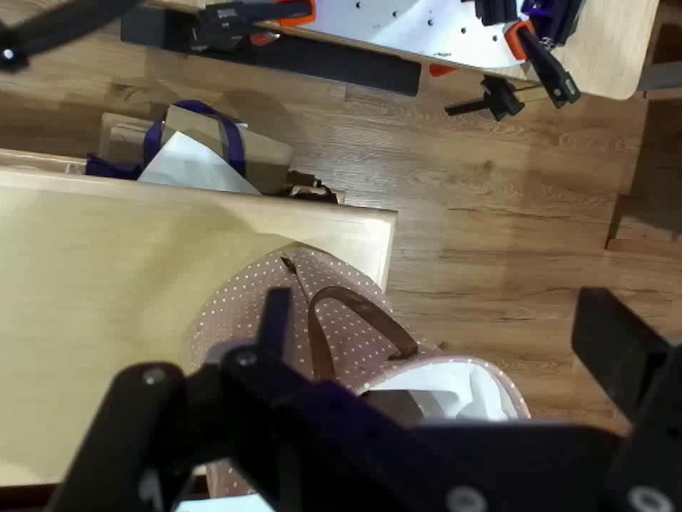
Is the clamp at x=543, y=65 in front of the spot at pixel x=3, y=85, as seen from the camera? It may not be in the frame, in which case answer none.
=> yes
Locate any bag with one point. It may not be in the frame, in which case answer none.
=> x=251, y=299
